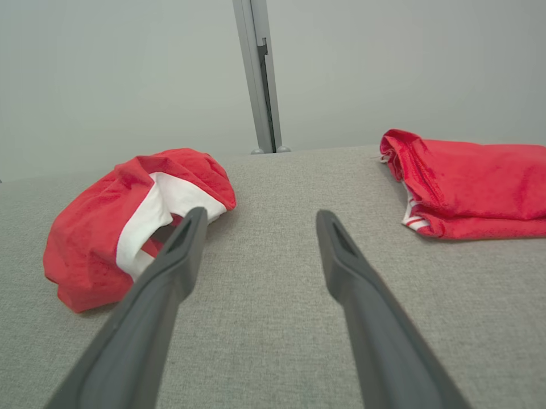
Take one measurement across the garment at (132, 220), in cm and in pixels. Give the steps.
Physical span ≈ 17.4 cm
Edges: (56, 282), (211, 157)
Apparent span = √((211 - 56)² + (282 - 157)²) = 199 px
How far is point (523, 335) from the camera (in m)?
0.169
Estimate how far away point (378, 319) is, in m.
0.065
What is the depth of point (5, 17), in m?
0.626
